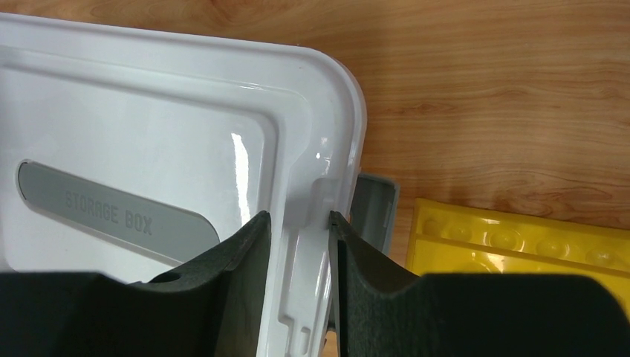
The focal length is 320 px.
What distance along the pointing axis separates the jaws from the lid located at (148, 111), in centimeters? 5.6 cm
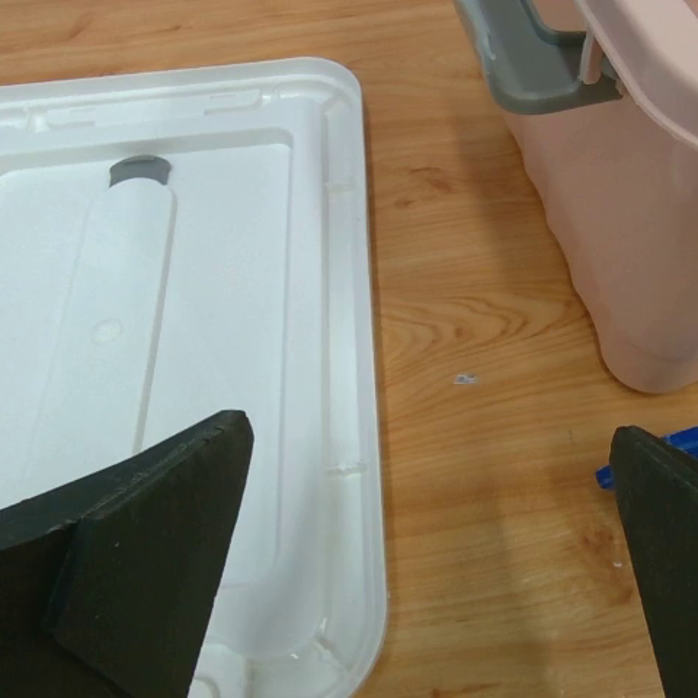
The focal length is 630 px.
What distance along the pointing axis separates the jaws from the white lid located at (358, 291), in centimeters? 9.5 cm
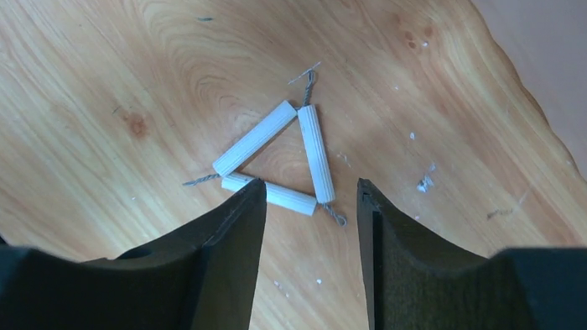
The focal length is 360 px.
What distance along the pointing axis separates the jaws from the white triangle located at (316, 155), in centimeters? 4.3 cm
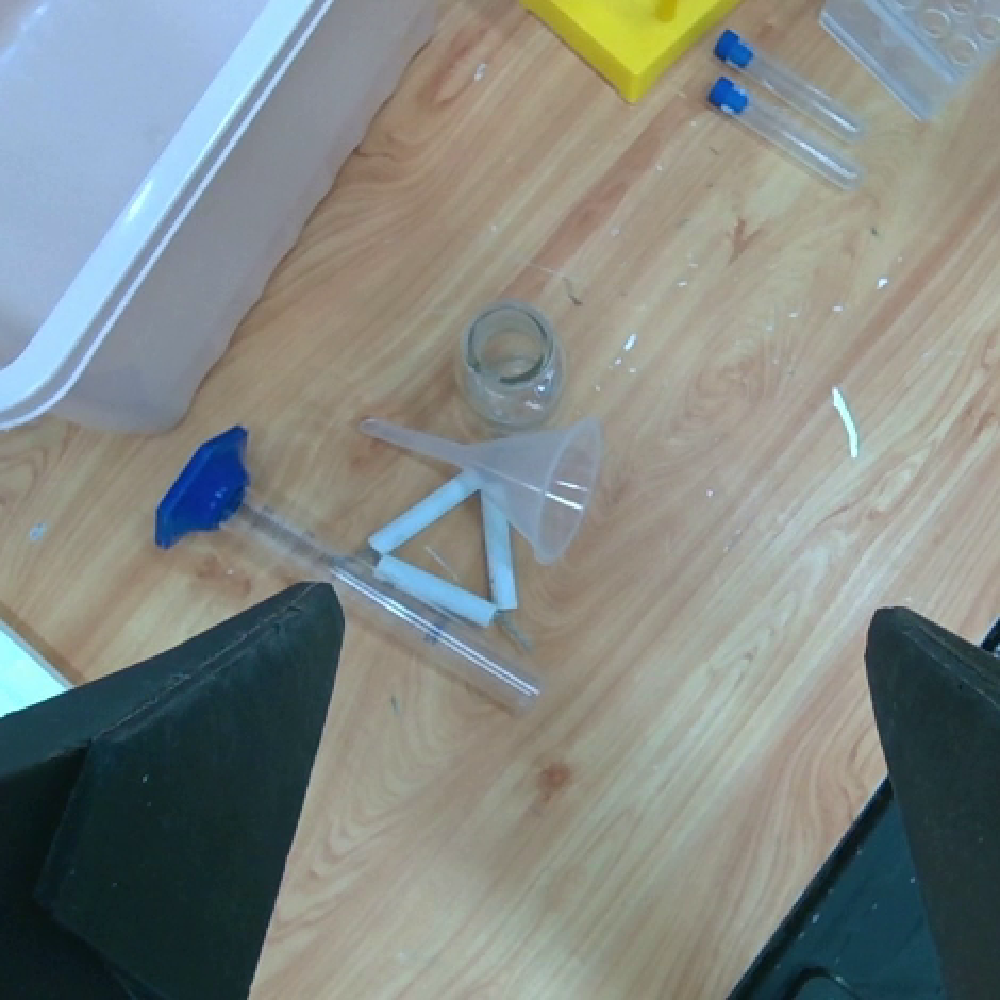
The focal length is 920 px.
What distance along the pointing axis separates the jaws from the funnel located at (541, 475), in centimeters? 17.5 cm
